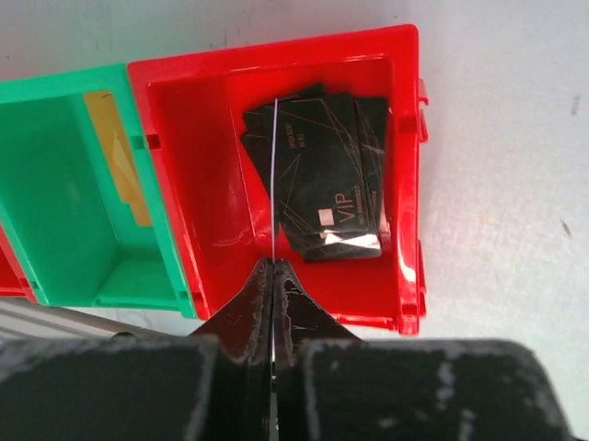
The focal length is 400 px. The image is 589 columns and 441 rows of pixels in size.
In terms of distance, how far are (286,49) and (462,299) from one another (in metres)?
0.207

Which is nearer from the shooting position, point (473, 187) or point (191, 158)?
point (191, 158)

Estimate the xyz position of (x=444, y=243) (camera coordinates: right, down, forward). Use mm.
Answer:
(96, 14, 256)

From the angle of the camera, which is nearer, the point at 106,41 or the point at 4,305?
the point at 106,41

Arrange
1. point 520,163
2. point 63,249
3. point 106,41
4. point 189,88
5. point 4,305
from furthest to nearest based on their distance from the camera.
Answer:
point 4,305
point 63,249
point 106,41
point 520,163
point 189,88

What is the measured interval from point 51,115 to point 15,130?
1.20 inches

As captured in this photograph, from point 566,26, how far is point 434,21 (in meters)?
0.059

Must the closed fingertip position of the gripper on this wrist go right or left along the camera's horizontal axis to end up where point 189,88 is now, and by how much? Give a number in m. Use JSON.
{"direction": "left", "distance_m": 0.046}

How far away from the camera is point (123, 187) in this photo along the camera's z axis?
0.959 feet

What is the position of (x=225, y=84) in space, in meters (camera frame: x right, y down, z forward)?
(-0.042, -0.083, 0.238)

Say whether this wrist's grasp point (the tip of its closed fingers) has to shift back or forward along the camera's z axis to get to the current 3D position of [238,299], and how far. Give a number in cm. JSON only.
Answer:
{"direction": "back", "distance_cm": 4.7}

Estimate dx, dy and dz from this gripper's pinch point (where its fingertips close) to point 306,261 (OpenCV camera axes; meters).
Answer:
(0.016, 0.011, 0.131)

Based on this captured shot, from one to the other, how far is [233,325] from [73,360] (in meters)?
0.054

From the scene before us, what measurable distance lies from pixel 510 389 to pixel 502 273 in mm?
253

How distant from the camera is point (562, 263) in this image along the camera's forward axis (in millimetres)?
244

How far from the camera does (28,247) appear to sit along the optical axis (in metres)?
0.241

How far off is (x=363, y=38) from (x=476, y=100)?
0.103 meters

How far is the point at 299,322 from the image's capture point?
0.088m

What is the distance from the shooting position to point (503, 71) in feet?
0.672

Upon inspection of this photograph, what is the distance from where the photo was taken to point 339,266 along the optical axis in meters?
0.275

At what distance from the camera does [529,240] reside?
0.794ft

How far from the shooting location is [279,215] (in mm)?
269

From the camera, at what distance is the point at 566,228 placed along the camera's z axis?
0.234 m

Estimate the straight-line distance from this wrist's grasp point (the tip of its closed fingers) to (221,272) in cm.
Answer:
9.9

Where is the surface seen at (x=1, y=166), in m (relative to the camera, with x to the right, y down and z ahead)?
(-0.173, -0.032, 0.224)

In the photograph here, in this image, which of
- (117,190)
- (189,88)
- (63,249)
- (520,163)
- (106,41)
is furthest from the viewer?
(117,190)

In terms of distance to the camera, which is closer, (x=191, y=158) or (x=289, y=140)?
(x=191, y=158)
